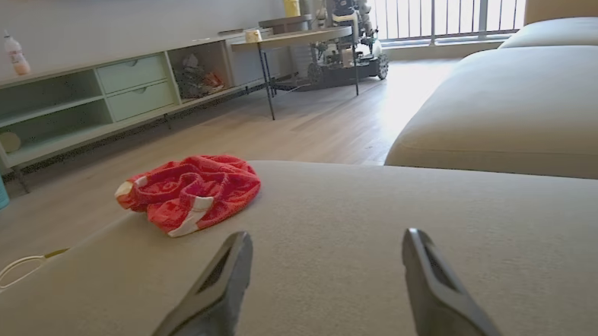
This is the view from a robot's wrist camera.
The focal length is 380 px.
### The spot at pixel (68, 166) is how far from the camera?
roughly 2.31 meters

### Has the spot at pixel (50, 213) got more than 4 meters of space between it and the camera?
no

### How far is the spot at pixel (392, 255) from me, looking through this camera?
roughly 0.33 meters

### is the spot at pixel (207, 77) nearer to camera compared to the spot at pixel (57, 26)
no

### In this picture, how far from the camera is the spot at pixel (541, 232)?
roughly 0.32 meters

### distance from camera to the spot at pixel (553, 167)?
roughly 0.61 meters

